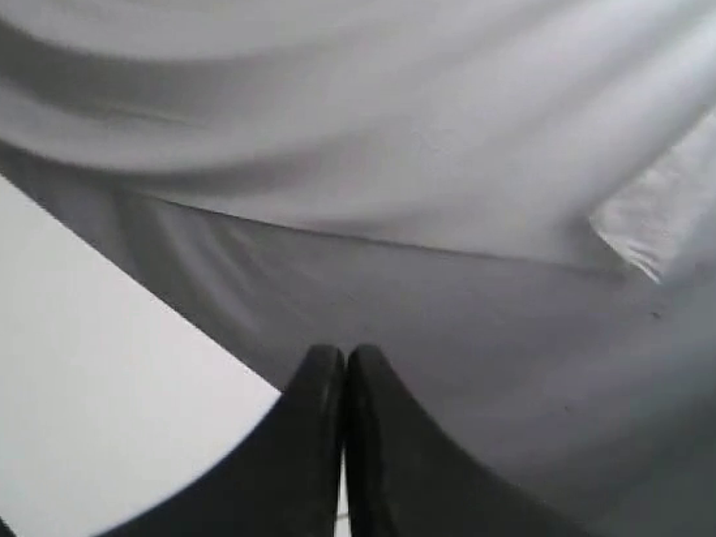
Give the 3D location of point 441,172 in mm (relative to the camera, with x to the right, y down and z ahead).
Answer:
(158, -181, 1214)

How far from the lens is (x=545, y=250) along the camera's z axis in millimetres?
1185

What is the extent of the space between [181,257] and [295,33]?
608 millimetres

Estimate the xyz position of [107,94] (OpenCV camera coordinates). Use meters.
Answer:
(-0.572, -0.398, 1.444)

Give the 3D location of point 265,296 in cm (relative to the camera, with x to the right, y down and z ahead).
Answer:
(-21.5, 6.5, 148.3)

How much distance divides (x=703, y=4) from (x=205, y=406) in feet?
2.998

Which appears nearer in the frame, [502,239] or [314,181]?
[502,239]

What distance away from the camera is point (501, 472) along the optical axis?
54.57 inches

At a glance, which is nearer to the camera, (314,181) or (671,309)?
(671,309)

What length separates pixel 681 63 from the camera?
1.006 m

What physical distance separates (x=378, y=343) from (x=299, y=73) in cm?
58.9

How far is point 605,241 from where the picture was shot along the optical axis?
1.127 meters

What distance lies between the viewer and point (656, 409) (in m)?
1.203

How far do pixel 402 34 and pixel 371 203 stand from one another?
0.329 metres

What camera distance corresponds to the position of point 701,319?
1.124 metres

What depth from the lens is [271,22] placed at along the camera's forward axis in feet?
4.077

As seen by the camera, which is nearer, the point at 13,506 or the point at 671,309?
the point at 13,506

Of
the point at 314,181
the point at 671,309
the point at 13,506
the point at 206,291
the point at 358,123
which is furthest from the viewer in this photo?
the point at 206,291

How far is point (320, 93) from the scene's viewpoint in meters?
1.253

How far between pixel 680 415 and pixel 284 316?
2.662 feet

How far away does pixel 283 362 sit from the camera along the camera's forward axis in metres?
1.518

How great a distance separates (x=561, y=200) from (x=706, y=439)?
499mm

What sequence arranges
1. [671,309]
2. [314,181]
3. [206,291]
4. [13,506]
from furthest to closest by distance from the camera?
[206,291] > [314,181] > [671,309] > [13,506]
